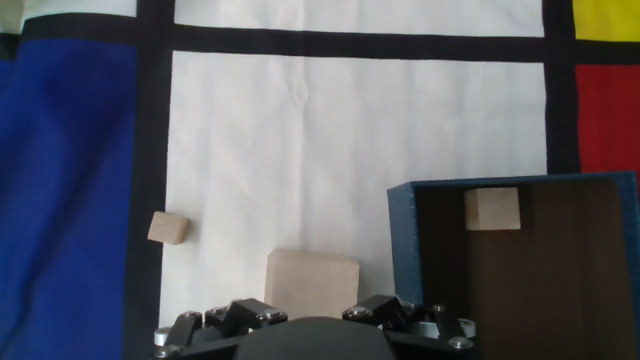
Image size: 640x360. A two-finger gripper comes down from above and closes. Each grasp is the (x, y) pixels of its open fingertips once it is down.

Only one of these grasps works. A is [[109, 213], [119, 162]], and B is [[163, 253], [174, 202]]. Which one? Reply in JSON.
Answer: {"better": "B", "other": "misses"}

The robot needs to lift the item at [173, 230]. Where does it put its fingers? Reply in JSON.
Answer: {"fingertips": [[140, 224], [200, 231]]}

